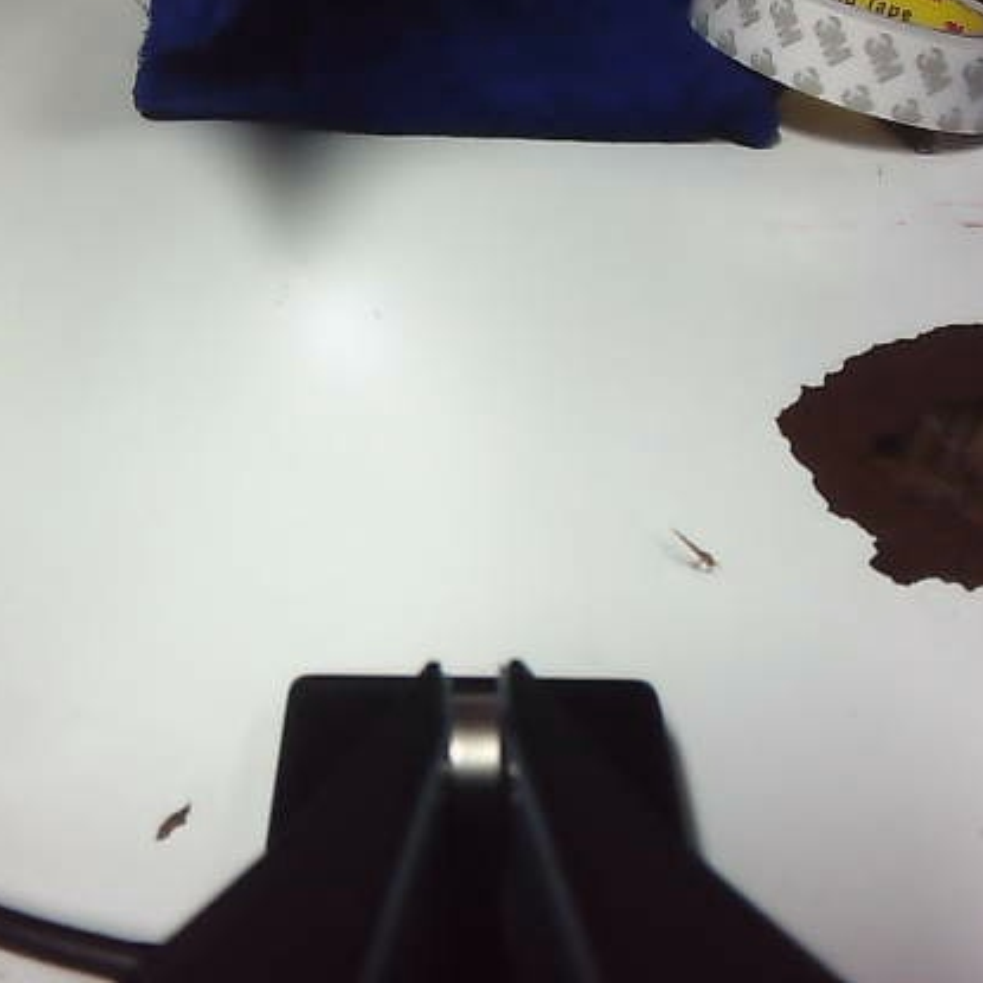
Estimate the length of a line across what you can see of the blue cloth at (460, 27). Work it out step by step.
Actual size: about 19.0 cm
Opposite edges: (153, 7), (703, 44)
Size in pixels = sqrt((703 - 153)^2 + (44 - 7)^2) = 551 px
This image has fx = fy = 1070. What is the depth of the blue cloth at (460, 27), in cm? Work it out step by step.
Distance from the camera = focal length * actual size / size in pixels = 1070 * 19.0 / 551 = 36.9 cm
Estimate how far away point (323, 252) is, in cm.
26.6
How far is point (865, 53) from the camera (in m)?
0.318
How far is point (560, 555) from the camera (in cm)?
19.2
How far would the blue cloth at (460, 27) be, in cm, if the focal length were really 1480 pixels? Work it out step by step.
Distance from the camera = focal length * actual size / size in pixels = 1480 * 19.0 / 551 = 51.0 cm
